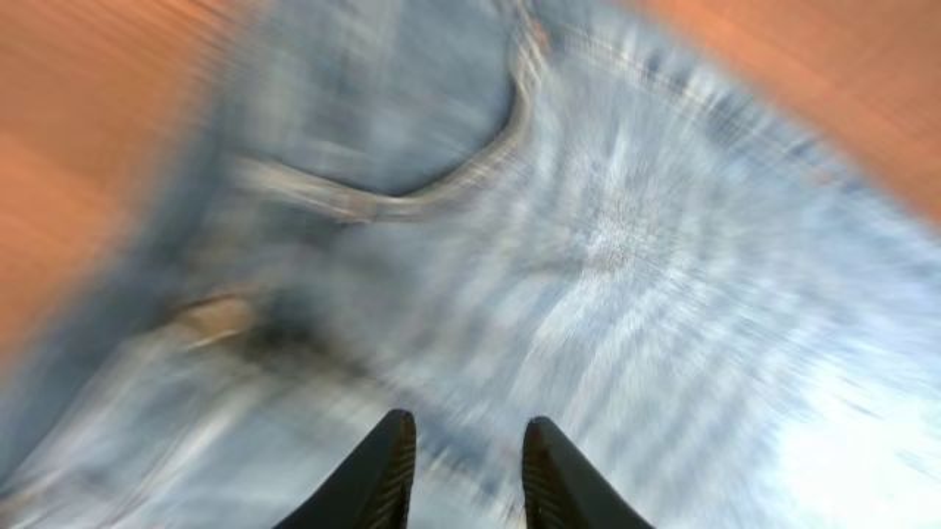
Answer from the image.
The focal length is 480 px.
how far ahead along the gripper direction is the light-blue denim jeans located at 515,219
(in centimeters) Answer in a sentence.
Along the tool axis, the light-blue denim jeans located at 515,219 sit beyond the tool tip by 13.6 centimetres.

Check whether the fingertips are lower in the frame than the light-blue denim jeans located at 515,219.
Yes.

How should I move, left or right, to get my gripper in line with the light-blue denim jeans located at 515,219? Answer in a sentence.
Measured against the claw, the light-blue denim jeans located at 515,219 lie right.

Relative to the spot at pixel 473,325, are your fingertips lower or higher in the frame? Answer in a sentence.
In the frame, the fingertips appear lower than the spot at pixel 473,325.

